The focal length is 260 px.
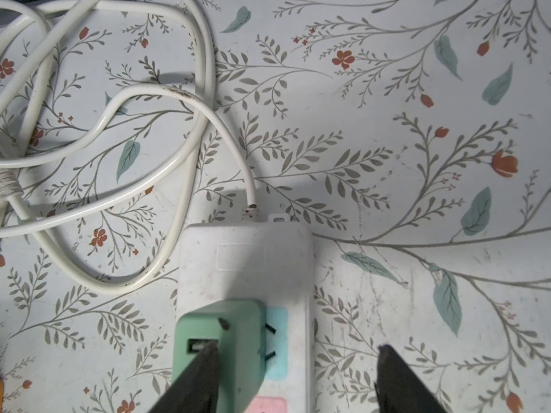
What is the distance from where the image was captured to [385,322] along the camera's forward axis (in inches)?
6.12

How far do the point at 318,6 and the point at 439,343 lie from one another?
238 millimetres

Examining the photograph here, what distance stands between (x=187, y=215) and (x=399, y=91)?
17.2 centimetres

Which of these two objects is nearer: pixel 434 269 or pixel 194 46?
pixel 434 269

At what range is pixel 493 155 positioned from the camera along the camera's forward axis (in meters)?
0.157

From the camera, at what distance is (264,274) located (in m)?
0.147

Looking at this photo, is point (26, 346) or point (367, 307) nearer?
point (367, 307)

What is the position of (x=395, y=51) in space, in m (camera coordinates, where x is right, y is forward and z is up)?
(0.087, 0.183, 0.105)

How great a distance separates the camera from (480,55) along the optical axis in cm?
16.9

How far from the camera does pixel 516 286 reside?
5.60 inches

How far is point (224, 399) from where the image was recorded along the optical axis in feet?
0.318

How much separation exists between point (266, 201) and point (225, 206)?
0.099 ft

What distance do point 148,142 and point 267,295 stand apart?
14.9cm

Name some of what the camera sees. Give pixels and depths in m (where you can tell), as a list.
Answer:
- white power strip [247, 257]: 0.151 m
- light green plug [222, 358]

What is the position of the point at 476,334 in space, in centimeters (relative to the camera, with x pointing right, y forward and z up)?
(11.9, 14.3, -7.1)

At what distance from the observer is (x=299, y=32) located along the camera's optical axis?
202mm

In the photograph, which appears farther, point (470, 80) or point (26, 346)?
point (26, 346)

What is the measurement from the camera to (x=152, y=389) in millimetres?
181
